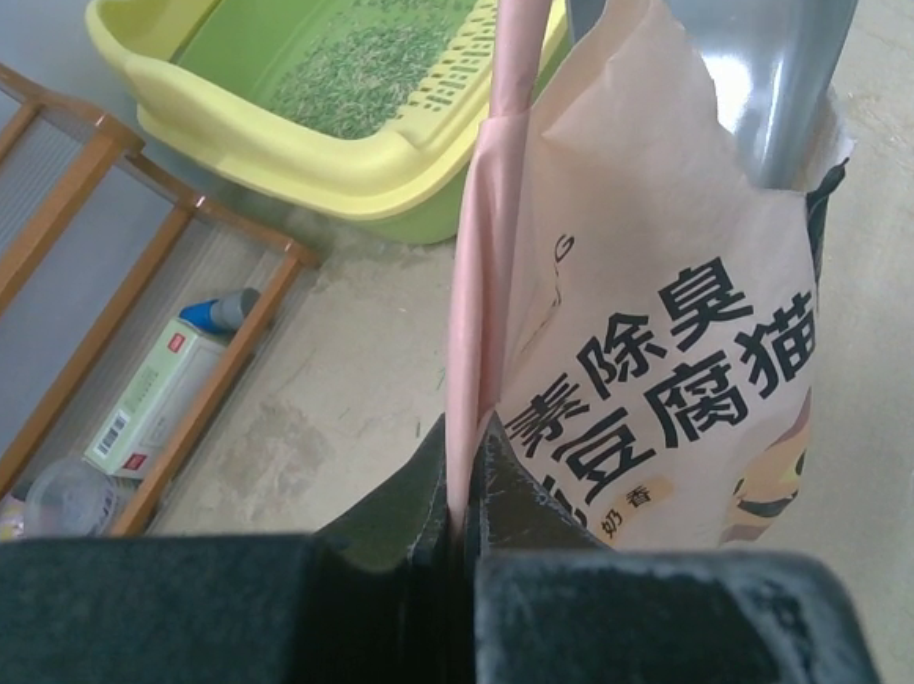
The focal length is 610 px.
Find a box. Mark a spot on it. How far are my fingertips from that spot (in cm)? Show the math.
Where the fingertips would meet: pixel (469, 424), depth ≈ 14.8 cm
Box: pixel (140, 425), depth ≈ 41.9 cm
Ahead = object depth - fingertip depth = 41.9 - 14.8 = 27.1 cm
Right of the fingertips ≈ -24.3 cm
Down from the fingertips ≈ 4.7 cm
Distance = sqrt(ahead^2 + right^2 + down^2) = sqrt(27.1^2 + (-24.3)^2 + 4.7^2) = 36.7 cm
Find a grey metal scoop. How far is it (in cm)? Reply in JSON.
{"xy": [781, 68], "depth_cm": 17.0}
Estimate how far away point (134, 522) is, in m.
0.43
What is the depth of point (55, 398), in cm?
52.4
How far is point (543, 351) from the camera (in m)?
0.15
